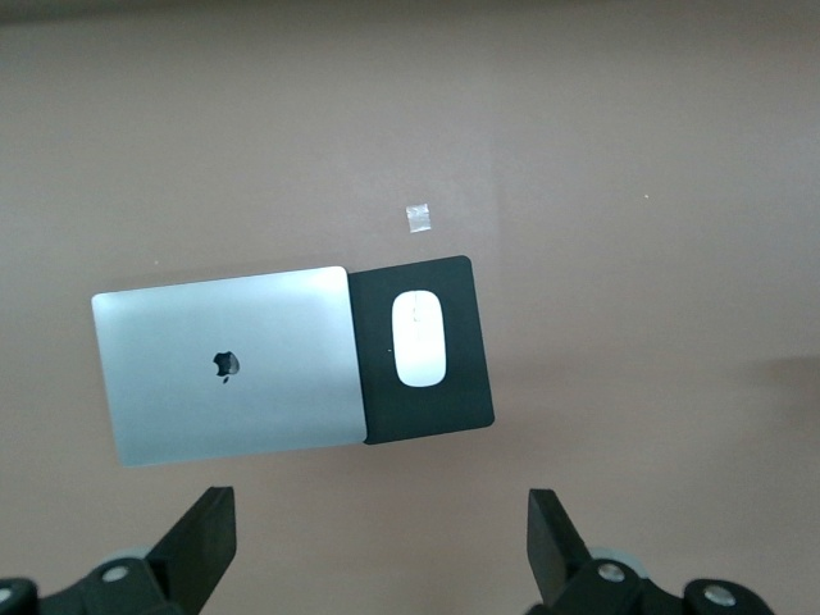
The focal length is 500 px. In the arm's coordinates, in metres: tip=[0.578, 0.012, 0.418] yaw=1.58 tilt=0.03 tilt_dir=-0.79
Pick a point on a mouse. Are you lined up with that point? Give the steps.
Mouse: pixel (419, 349)
Going straight down, the gripper lands at: (413, 326)
Error right in the picture ~ 0.007 m
Error up in the picture ~ -0.027 m
Picture right, in the arm's axes = (cos(yaw), sin(yaw)) = (cos(1.58), sin(1.58)) = (-0.009, 1.000)
Picture up, in the arm's axes = (-sin(yaw), cos(yaw)) = (-1.000, -0.009)
Move = error right * picture right + error up * picture up = 0.007 * (-0.009, 1.000) + (-0.027) * (-1.000, -0.009) = (0.027, 0.007) m
Target = tip + move = (0.578, 0.012) + (0.027, 0.007) = (0.605, 0.019) m
Distance to move = sqrt(0.027**2 + 0.007**2) = 0.028 m
Lined up (within 0.02 m)? 0.028 >= 0.02, so no
